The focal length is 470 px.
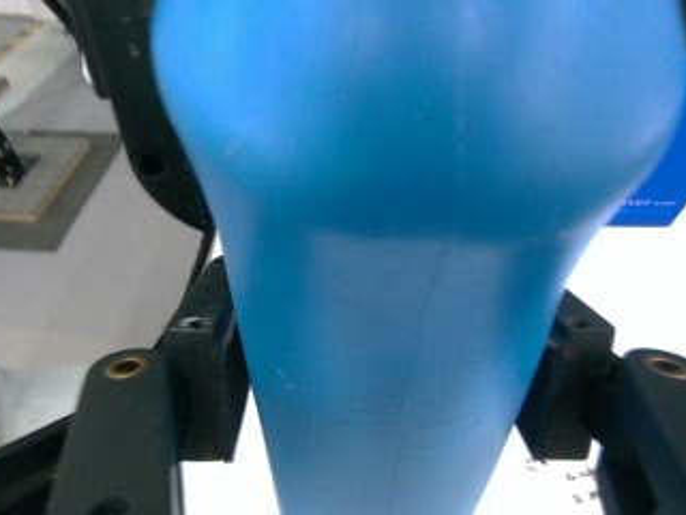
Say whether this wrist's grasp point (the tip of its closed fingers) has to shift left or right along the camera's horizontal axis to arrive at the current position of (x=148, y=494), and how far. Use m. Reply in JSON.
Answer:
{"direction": "left", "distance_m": 0.024}

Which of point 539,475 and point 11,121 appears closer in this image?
point 539,475

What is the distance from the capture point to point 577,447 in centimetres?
8.1

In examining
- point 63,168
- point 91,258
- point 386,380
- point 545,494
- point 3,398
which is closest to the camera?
point 386,380

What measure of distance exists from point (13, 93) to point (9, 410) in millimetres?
1946

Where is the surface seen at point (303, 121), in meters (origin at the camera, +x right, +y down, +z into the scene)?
(-0.003, -0.012, 0.039)

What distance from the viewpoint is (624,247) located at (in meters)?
0.389

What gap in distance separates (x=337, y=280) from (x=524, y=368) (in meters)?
0.034

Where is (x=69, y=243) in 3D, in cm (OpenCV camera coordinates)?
(-76.8, -3.9, 127.1)

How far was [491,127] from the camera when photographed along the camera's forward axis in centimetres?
3.9

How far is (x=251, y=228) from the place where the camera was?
1.91 inches

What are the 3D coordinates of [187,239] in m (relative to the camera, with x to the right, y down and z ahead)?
(-0.438, -0.051, 1.295)

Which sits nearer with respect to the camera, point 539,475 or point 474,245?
point 474,245

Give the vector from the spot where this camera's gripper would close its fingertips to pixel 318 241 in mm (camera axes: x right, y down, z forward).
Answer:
(-6, -8, -66)

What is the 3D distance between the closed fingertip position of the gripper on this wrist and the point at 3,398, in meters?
0.425

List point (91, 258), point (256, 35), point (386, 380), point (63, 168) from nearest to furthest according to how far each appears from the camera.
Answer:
1. point (256, 35)
2. point (386, 380)
3. point (91, 258)
4. point (63, 168)

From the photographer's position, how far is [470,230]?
4.4 cm

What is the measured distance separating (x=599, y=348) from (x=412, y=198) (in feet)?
0.174

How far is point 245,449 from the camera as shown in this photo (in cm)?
26.4

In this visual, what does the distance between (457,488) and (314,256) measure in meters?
0.061

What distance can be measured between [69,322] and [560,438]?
1.241 metres

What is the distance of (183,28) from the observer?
0.042 metres

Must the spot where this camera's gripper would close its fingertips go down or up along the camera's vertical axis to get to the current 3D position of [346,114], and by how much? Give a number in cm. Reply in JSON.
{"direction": "up", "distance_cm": 1.8}

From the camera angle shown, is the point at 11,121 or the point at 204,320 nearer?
the point at 204,320

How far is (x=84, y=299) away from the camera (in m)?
1.143

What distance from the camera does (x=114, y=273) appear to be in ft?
3.944
